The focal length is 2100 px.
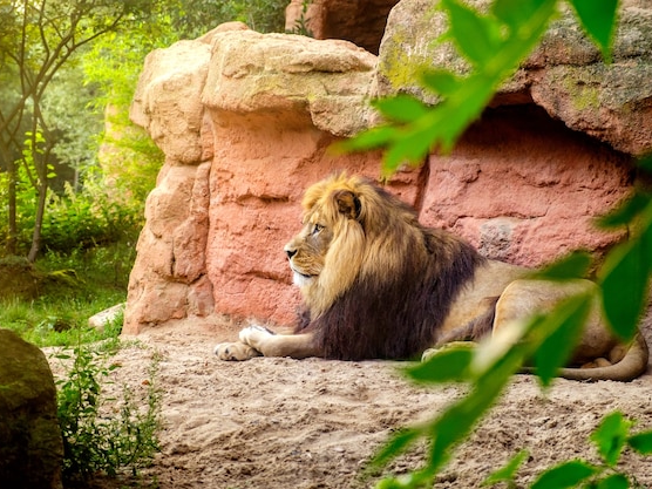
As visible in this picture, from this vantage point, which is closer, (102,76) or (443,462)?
(443,462)

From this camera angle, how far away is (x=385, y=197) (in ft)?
46.0

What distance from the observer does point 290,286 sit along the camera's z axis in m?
16.2

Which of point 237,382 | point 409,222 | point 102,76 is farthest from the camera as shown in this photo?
point 102,76

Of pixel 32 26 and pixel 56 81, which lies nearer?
pixel 32 26

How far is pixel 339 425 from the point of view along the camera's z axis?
9.56 metres

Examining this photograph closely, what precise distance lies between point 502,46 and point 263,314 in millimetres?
15402

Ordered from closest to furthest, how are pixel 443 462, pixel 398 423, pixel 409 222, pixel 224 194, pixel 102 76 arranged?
pixel 443 462, pixel 398 423, pixel 409 222, pixel 224 194, pixel 102 76

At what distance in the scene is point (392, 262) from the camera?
44.4 feet

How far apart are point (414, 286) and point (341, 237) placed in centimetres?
59

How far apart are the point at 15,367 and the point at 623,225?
6.11 meters

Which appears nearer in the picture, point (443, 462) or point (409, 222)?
point (443, 462)

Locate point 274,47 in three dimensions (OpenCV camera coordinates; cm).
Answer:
(-38, -145, 1546)

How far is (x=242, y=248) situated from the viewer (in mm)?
16590

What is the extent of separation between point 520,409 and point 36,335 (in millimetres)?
7840

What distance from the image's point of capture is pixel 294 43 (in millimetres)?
15655

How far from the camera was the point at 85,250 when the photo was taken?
25762 mm

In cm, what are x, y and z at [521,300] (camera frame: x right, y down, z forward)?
(104, 30, 1120)

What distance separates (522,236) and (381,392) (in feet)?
11.2

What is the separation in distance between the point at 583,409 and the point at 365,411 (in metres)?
1.12

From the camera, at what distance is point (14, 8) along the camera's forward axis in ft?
78.6

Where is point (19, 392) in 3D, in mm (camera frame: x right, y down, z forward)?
(-1026, 494, 7028)

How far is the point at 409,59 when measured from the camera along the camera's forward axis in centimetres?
1366
